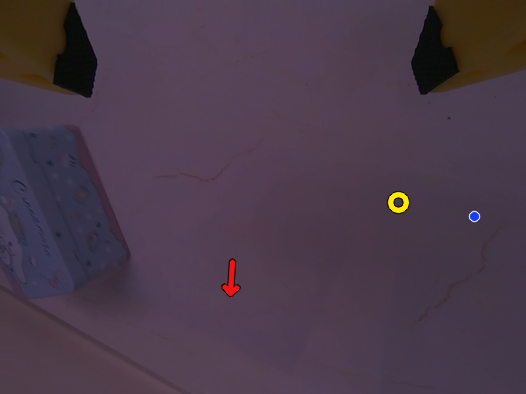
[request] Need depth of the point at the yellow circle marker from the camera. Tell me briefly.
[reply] 23.7 centimeters from the camera.
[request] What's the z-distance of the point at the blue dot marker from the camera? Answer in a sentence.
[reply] The point at the blue dot marker sits about 21.9 centimeters away.
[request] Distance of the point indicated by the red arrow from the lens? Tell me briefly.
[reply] Approximately 33.3 centimeters.
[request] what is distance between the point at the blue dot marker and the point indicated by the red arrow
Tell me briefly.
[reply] approx 22.8 centimeters
